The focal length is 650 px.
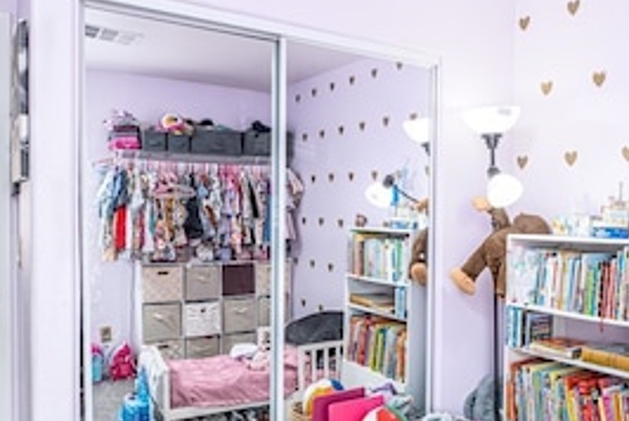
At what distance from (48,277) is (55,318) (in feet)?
0.45

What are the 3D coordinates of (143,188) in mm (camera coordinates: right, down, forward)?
(-655, -82, 2876)

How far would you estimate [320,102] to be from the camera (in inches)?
117

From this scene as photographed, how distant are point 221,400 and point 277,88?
1.40 metres

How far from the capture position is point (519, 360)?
2.82m

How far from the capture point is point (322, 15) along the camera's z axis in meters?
2.87

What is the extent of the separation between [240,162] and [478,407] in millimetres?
1639

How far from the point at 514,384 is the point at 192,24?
199 cm

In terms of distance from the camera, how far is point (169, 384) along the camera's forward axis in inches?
119

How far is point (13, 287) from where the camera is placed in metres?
3.07

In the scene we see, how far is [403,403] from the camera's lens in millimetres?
3089

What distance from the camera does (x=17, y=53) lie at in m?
2.71

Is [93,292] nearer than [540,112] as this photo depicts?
Yes

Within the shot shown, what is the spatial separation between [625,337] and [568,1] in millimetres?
1626

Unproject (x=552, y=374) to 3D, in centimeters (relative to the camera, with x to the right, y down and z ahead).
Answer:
(101, 71, 261)

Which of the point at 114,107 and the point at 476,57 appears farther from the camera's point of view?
the point at 476,57

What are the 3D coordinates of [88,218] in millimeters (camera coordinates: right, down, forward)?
(-775, 39, 2602)

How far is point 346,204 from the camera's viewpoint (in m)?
3.06

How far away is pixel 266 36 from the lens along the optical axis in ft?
9.24

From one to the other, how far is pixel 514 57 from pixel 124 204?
2.01m
